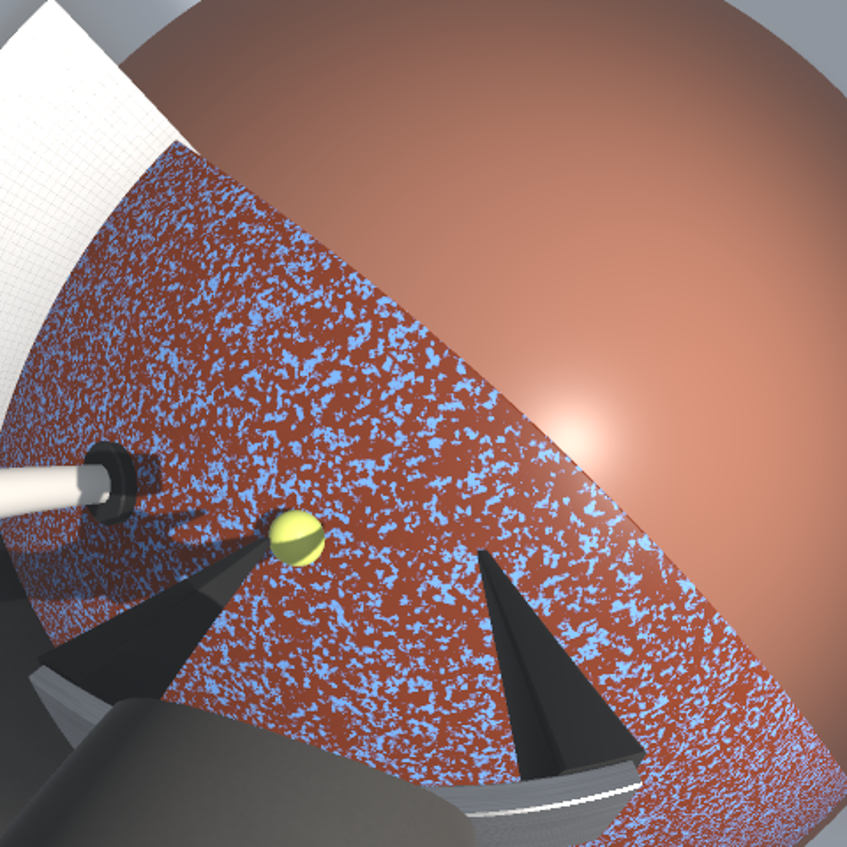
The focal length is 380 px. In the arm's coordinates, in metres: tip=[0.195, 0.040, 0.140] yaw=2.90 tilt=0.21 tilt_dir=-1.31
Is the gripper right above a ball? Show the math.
Ball: pixel (297, 539)
Spot straight below the gripper: (414, 506)
Gap right in the picture ≈ -0.076 m
Gap up in the picture ≈ -0.023 m
Picture right, in the arm's axes = (cos(yaw), sin(yaw)) = (cos(2.90), sin(2.90)) = (-0.971, 0.239)
Picture up, in the arm's axes = (-sin(yaw), cos(yaw)) = (-0.239, -0.971)
Move = gap right · picture right + gap up · picture up = -0.076 · (-0.971, 0.239) + (-0.023) · (-0.239, -0.971) = (0.079, 0.004) m
New position = tip + move = (0.195, 0.040) + (0.079, 0.004) = (0.274, 0.044) m
Distance to move = √(0.079² + 0.004²) = 0.079 m
Lined up (within 0.02 m)? 0.079 ≥ 0.02, so no
